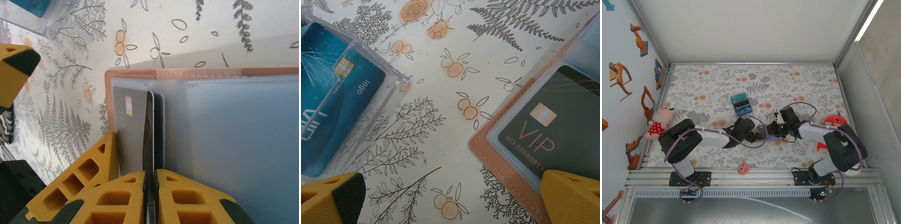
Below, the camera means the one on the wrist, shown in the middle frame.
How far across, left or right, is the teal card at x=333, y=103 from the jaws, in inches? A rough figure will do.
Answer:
left 3 inches
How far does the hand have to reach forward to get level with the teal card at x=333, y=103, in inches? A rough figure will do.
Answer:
2 inches
